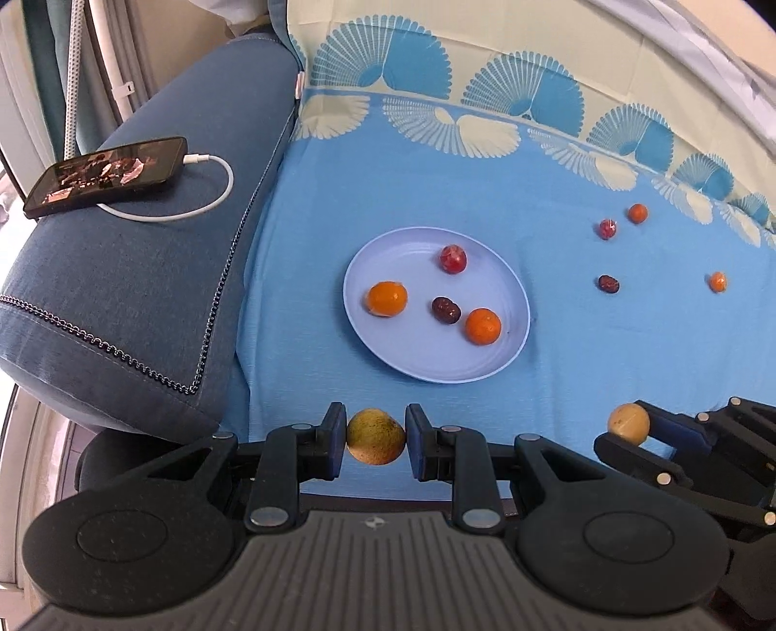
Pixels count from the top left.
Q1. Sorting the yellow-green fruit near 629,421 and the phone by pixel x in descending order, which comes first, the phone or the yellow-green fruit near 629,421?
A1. the yellow-green fruit

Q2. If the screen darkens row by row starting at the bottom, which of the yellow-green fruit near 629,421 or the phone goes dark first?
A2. the yellow-green fruit

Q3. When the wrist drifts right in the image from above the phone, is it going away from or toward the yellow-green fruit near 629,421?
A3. toward

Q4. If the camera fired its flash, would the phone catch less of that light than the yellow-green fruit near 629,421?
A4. yes

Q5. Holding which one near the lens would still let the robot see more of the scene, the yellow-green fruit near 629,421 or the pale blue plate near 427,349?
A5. the yellow-green fruit

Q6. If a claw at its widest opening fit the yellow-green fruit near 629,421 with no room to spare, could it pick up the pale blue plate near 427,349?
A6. no

